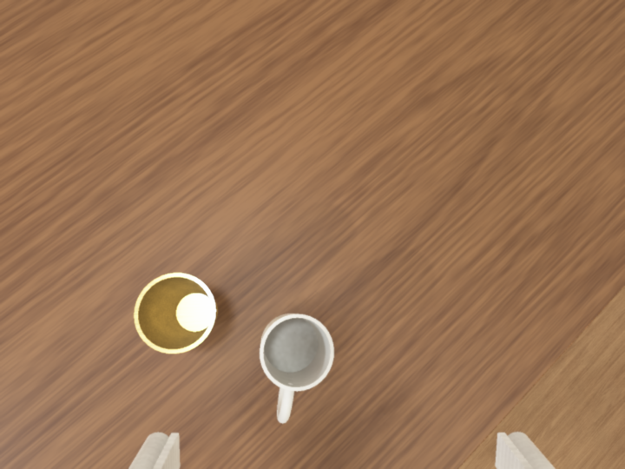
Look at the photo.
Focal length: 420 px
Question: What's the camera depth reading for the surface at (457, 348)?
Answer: 0.492 meters

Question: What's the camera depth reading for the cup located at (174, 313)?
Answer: 0.454 meters

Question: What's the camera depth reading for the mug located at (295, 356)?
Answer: 0.466 meters

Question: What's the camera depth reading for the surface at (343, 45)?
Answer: 0.545 meters

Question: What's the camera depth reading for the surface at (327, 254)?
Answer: 0.494 meters

